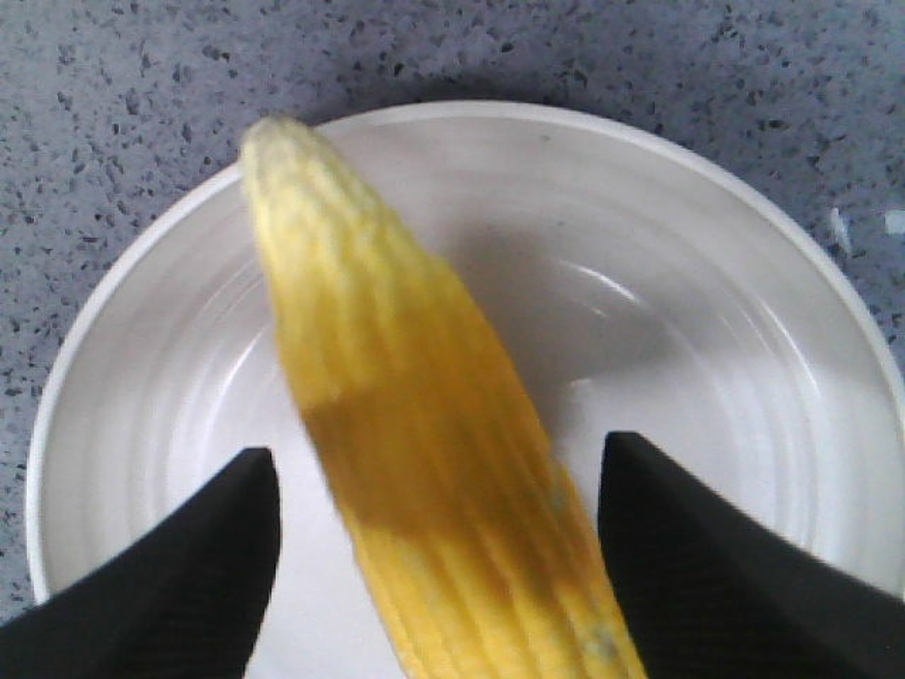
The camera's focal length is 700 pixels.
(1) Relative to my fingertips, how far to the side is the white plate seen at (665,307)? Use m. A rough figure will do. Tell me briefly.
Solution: I'd say 0.05m to the right.
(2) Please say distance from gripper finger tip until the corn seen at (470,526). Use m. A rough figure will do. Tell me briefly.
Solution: approx 0.01m
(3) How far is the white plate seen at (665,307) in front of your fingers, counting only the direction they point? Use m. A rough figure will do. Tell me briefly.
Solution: Approximately 0.05m.
